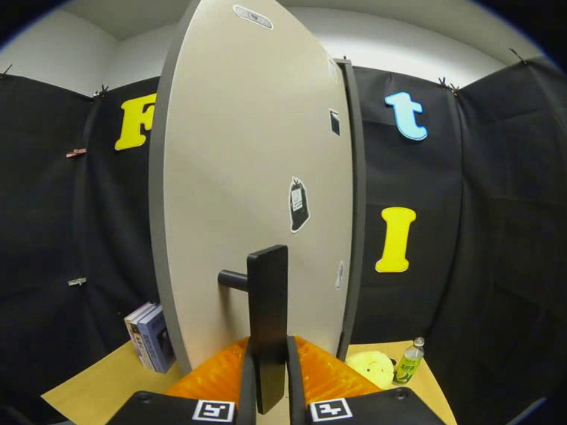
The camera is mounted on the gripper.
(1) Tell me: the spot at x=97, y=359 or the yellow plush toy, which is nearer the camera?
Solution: yellow plush toy
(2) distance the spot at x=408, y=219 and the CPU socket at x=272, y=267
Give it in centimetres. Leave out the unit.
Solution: not found
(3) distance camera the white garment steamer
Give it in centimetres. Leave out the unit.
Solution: white garment steamer not found
